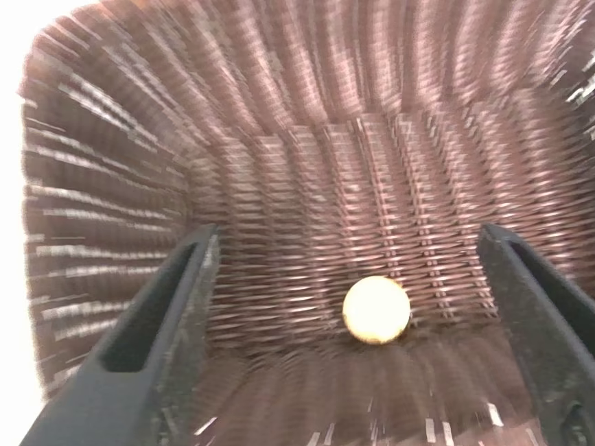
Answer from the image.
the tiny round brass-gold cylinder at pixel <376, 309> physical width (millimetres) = 39
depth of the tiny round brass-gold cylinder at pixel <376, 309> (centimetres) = 25.0
